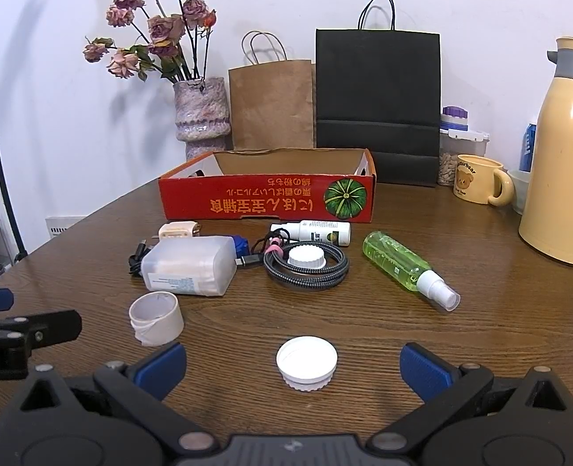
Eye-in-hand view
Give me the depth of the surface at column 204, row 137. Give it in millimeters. It's roughly 726 mm from the lens.
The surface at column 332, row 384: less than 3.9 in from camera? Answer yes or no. no
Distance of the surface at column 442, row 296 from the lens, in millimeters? I'd say 259 mm.
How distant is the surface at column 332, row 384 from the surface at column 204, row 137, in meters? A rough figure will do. Close to 0.65 m.
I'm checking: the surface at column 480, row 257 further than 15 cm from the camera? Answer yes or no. yes
